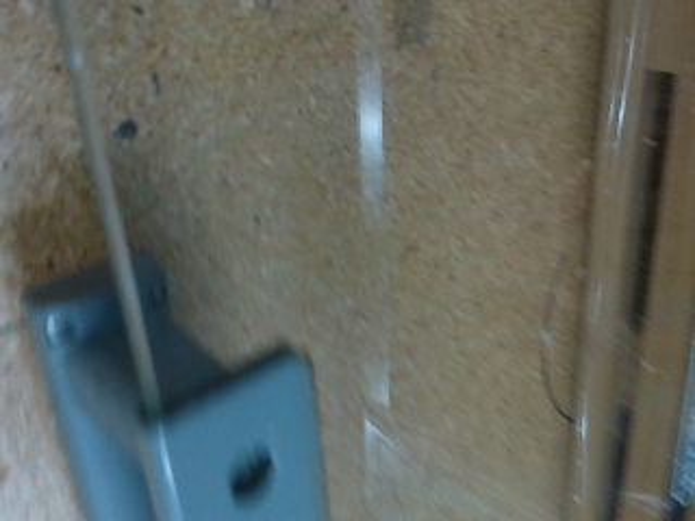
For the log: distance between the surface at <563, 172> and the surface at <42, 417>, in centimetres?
16.2 cm
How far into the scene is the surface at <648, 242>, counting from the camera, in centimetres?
21.4 cm
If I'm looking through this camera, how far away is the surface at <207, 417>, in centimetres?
8.0 cm
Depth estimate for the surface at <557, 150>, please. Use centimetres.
20.7 cm
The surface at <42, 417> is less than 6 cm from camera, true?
no
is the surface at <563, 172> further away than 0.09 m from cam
yes
